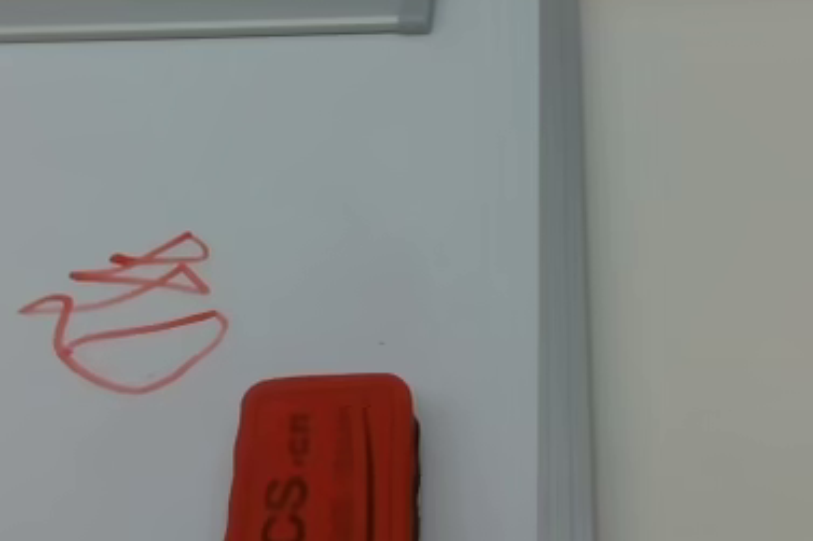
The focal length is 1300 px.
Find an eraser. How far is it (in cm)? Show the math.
Pixel: (309, 533)
Edges: (227, 528), (417, 528)
Span in pixels = 417 - 227 = 190 px
True span ~ 5.7 cm
Distance from the camera = focal length * true span / span in pixels = 1300 * 5.7 / 190 = 39.0 cm
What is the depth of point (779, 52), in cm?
55.6
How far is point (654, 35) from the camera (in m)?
0.57
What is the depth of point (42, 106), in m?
0.57
